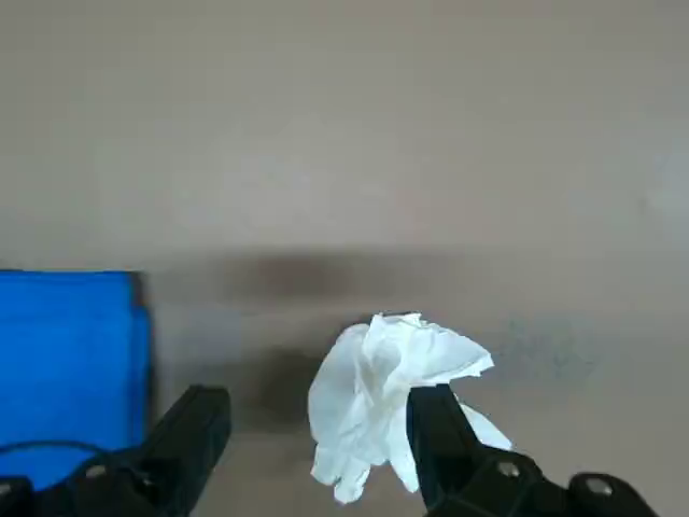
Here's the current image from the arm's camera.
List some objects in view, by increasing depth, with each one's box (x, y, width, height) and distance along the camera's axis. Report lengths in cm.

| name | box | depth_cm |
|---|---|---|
| crumpled white tissue | [308, 313, 203, 191] | 22.0 |
| blue cloth | [0, 271, 150, 218] | 22.2 |

